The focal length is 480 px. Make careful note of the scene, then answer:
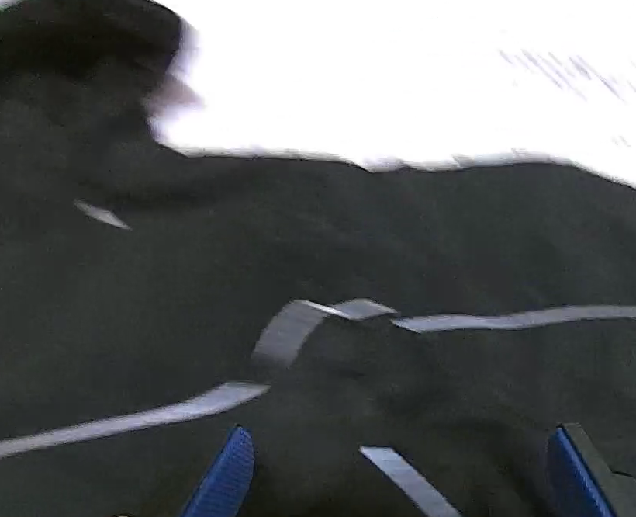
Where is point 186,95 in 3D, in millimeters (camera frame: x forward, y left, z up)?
(408, 123, 147)

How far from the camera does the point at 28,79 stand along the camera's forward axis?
0.333 m

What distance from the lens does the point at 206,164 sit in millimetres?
285

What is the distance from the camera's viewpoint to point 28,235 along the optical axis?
0.242 m

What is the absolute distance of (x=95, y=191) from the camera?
270 millimetres

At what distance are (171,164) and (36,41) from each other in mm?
197

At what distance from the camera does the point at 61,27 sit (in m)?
0.318

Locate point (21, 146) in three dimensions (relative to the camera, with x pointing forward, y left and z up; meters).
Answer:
(0.292, 0.219, 0.083)

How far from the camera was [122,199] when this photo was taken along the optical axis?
26.7 centimetres

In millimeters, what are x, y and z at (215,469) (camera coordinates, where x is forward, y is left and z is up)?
(94, 24, -44)

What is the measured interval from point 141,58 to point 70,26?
0.238 feet

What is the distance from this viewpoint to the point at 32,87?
33.3 centimetres

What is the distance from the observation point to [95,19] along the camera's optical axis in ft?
1.064

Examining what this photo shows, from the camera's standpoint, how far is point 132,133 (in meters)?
0.310
